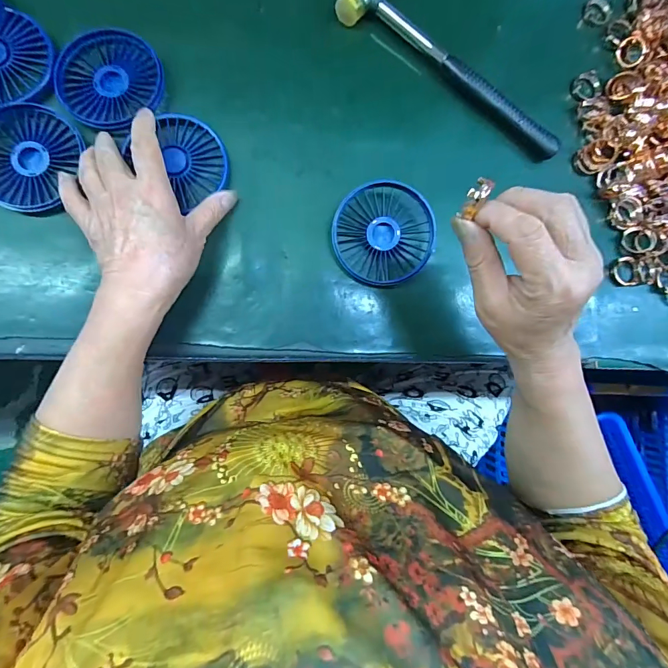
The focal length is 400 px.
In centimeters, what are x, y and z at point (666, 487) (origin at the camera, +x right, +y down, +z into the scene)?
(74.4, 34.2, 92.1)

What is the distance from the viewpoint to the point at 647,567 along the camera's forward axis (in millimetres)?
276

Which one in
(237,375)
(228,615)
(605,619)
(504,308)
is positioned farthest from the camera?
(237,375)

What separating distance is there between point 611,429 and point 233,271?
2.957 ft

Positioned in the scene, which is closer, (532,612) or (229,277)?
(532,612)

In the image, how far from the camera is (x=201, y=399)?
50.6 centimetres

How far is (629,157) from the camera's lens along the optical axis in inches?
14.89

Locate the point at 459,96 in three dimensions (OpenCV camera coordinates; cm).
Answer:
(11.4, -21.9, 36.0)

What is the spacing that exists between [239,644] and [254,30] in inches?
17.54

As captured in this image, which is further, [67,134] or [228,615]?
[67,134]

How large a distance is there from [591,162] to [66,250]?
48.1 centimetres

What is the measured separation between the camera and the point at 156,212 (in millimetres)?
275

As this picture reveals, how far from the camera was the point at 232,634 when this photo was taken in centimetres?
16.3

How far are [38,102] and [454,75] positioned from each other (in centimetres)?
36.1

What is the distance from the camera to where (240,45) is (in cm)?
34.8

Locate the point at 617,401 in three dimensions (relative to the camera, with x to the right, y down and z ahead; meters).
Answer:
(0.670, 0.157, 0.964)

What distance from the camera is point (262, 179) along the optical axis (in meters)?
0.348

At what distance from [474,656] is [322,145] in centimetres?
36.4

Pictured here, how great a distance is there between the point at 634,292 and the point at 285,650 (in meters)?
0.413

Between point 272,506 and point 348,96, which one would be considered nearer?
point 272,506

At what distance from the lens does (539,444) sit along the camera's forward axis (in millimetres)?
314

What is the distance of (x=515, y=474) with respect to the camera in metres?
0.358

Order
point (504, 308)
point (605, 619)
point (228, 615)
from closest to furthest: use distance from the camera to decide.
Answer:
point (228, 615)
point (605, 619)
point (504, 308)
